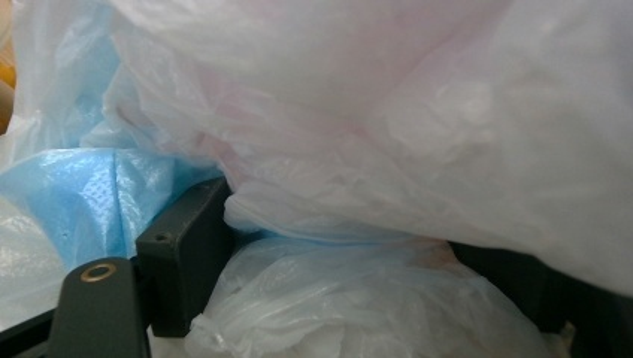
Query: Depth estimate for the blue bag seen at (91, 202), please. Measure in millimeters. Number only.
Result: 83
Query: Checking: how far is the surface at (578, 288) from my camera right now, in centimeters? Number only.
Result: 6.4
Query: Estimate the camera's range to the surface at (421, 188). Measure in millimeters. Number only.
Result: 66
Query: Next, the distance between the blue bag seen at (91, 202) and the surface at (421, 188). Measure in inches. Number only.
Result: 3.2
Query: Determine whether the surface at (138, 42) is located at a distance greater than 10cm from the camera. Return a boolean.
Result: False
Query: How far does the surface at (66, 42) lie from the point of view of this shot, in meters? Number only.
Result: 0.099
